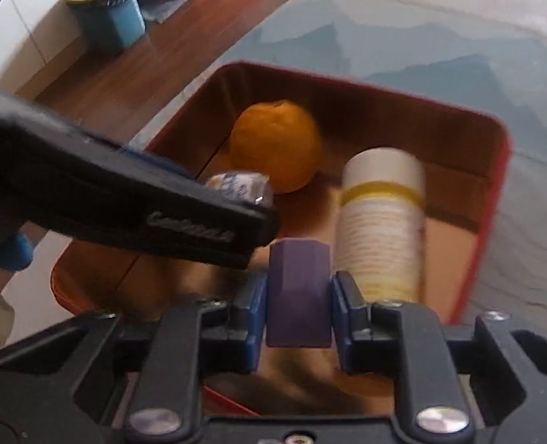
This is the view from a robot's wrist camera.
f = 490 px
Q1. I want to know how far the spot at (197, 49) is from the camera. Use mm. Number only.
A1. 1734

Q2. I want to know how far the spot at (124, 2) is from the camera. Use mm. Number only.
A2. 1681

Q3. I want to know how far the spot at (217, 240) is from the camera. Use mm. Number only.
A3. 145

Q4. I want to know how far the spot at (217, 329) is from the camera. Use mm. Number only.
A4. 97

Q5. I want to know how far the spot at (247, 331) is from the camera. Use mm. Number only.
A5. 98

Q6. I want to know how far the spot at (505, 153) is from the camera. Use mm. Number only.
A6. 217

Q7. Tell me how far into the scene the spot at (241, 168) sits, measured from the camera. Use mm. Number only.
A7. 278

